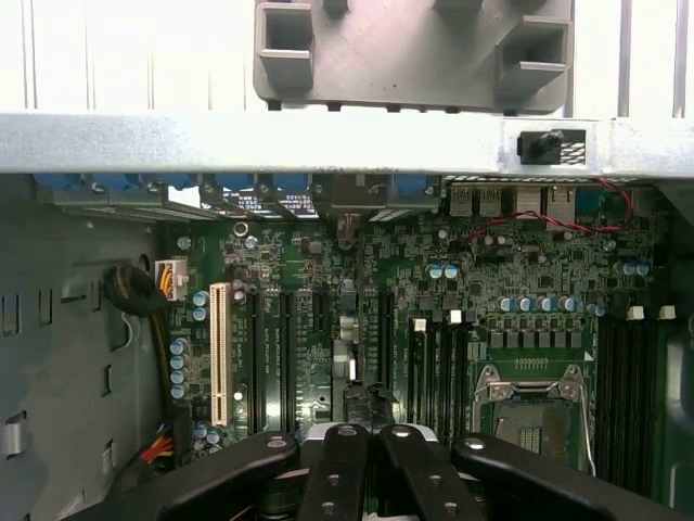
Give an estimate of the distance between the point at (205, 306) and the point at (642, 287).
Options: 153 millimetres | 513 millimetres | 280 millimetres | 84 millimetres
280 millimetres
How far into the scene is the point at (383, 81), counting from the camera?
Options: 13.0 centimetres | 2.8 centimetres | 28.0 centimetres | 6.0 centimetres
28.0 centimetres
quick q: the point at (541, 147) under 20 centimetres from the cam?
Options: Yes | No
Yes
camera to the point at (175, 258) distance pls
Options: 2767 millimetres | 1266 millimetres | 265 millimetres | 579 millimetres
265 millimetres
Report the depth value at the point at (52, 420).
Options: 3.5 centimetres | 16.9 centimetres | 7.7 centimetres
16.9 centimetres
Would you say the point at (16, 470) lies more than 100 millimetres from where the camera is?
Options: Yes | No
Yes
